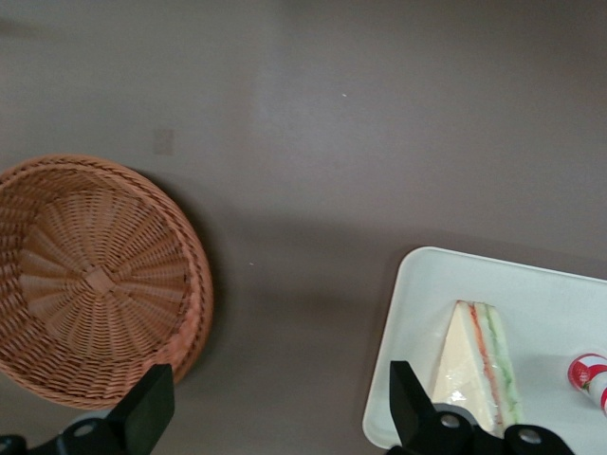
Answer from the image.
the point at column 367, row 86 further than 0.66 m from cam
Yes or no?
No.

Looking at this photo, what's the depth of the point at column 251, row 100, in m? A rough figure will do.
0.41 m.

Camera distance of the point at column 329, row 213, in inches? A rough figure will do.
17 in.

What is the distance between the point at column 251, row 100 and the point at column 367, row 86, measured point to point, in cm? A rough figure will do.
13 cm.

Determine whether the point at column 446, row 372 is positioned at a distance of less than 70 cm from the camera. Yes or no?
Yes.

